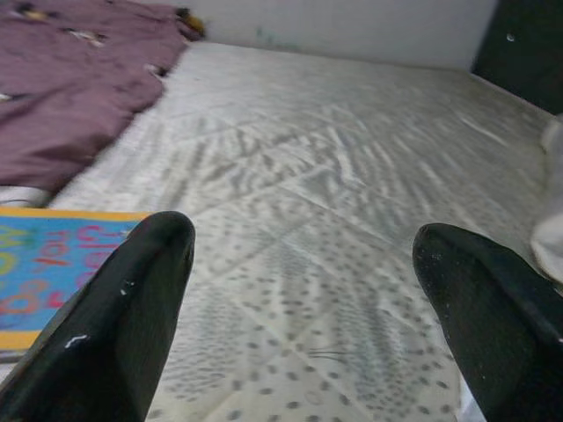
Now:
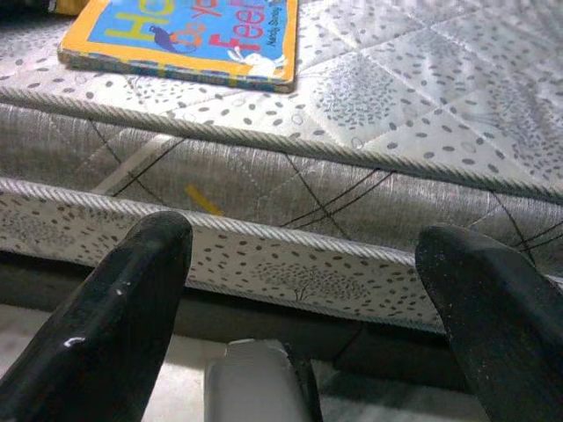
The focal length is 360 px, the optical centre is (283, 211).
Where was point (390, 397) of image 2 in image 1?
out of view
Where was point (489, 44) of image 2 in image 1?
[334, 253]
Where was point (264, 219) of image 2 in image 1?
out of view
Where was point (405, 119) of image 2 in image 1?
[250, 371]
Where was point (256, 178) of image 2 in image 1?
out of view
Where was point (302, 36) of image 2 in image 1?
hidden
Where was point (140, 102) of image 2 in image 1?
out of view
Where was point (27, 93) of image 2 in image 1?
out of view
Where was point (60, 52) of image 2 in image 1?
out of view
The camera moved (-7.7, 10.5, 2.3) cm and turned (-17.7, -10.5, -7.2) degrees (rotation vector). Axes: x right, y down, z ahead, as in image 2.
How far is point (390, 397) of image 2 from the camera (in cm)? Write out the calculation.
Match in image 1: out of view, so can't triangulate
Depth by eye ~ 52.9 cm
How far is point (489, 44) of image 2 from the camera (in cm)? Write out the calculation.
Match in image 1: (334, 253)
Lens distortion: small
With the camera's turn undone = (334, 253) rotated by (17.7, 10.5, 7.2) degrees = (406, 151)
Disparity in y = 151 - 44 = 107 px
Pixels from centre = 151 - 211 = -60 px
Depth = (focal length * move down - pixels from centre * move ahead) / disparity = (360 * 10.5 - (-60) * 2.3) / 107 = (3780 - (-138)) / 107 = 3918 / 107 = 36.6 cm
